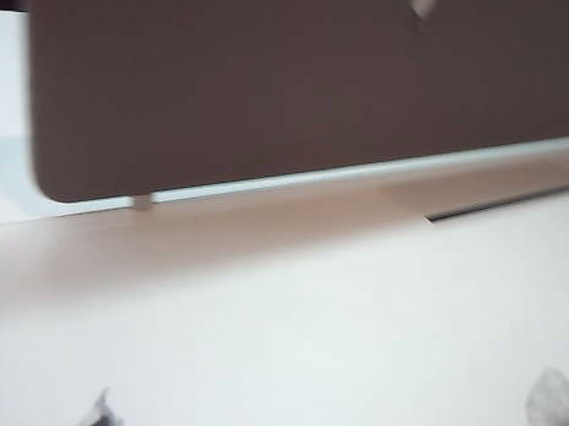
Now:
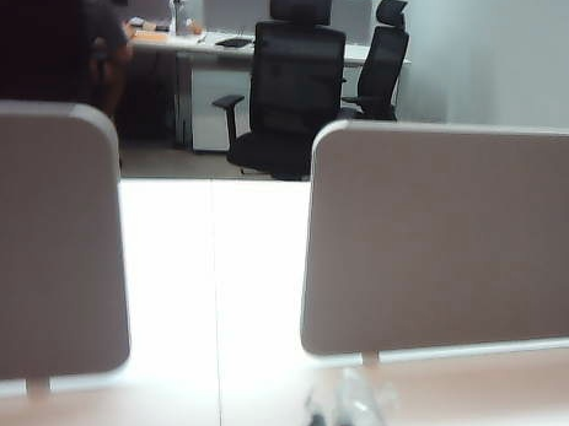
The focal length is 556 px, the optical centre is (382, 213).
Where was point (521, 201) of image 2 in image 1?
out of view
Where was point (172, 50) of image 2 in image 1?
out of view
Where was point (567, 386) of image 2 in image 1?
[378, 208]
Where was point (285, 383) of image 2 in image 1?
[21, 234]
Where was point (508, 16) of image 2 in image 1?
out of view
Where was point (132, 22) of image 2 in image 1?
out of view
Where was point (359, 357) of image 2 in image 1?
[124, 199]
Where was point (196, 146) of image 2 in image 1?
out of view
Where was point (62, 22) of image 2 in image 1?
out of view
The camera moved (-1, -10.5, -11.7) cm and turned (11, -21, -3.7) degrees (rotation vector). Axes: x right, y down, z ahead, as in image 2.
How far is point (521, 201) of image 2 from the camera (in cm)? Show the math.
Same point in image 1: out of view, so can't triangulate
Depth ≈ 71.1 cm
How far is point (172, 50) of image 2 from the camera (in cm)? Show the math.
Same point in image 1: out of view, so can't triangulate
Depth ≈ 363.5 cm
